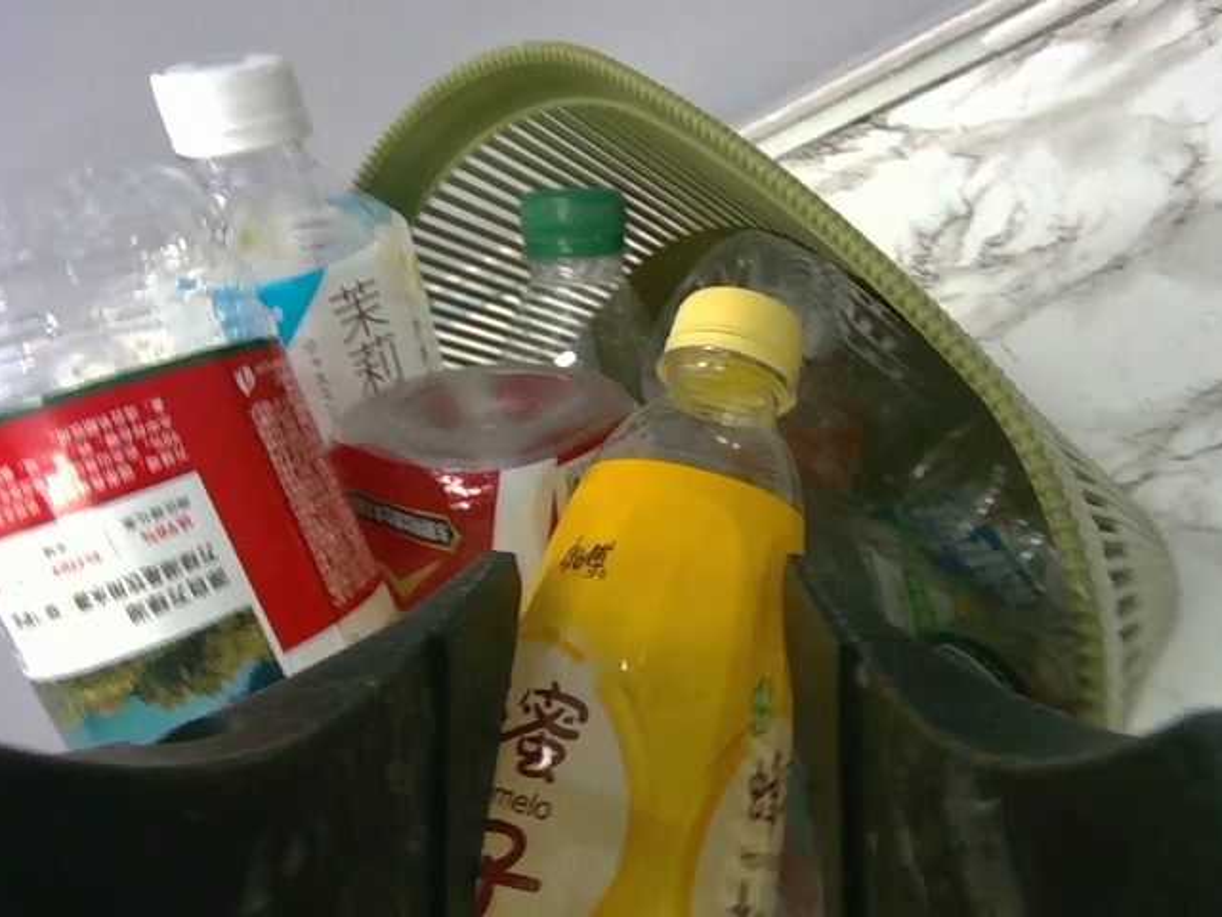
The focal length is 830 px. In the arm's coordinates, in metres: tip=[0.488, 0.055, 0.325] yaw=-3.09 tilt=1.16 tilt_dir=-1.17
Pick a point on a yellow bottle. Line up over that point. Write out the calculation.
Yellow bottle: at (636, 820)
Going straight down, the gripper lands at: (647, 566)
Gap right in the image ~ 0.013 m
Gap up in the image ~ -0.038 m
Image right, in the arm's axes = (cos(yaw), sin(yaw)) = (cos(-3.09), sin(-3.09)) = (-0.999, -0.052)
Image up, in the arm's axes = (-sin(yaw), cos(yaw)) = (0.052, -0.999)
Move = gap right * image right + gap up * image up = 0.013 * (-0.999, -0.052) + (-0.038) * (0.052, -0.999) = (-0.015, 0.037) m
Target = tip + move = (0.488, 0.055) + (-0.015, 0.037) = (0.473, 0.092) m
Length of the move = sqrt((-0.015)**2 + 0.037**2) = 0.040 m
Already lined up (within 0.02 m)? 0.040 >= 0.02, so no
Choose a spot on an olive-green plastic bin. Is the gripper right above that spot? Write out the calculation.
Olive-green plastic bin: at (541, 119)
Going straight down, the gripper lands at: (647, 566)
Gap right in the image ~ -0.054 m
Gap up in the image ~ 0.119 m
Image right, in the arm's axes = (cos(yaw), sin(yaw)) = (cos(-3.09), sin(-3.09)) = (-0.999, -0.052)
Image up, in the arm's axes = (-sin(yaw), cos(yaw)) = (0.052, -0.999)
Move = gap right * image right + gap up * image up = -0.054 * (-0.999, -0.052) + 0.119 * (0.052, -0.999) = (0.060, -0.116) m
Target = tip + move = (0.488, 0.055) + (0.060, -0.116) = (0.548, -0.061) m
Length of the move = sqrt(0.060**2 + (-0.116)**2) = 0.131 m
Lined up (within 0.02 m)? 0.131 >= 0.02, so no
